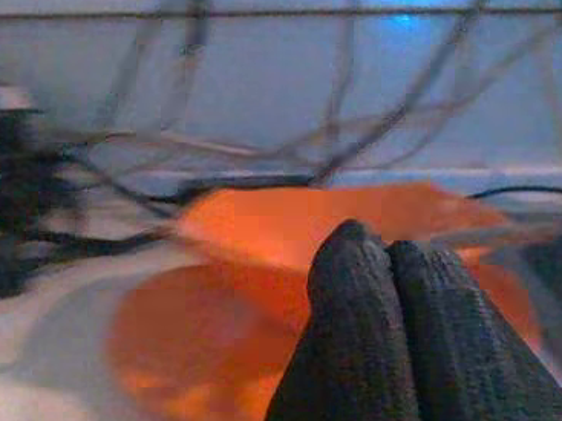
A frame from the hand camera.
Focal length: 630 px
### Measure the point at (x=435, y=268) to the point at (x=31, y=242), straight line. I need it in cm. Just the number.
49.9

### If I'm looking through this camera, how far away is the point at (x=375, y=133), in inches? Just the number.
24.6

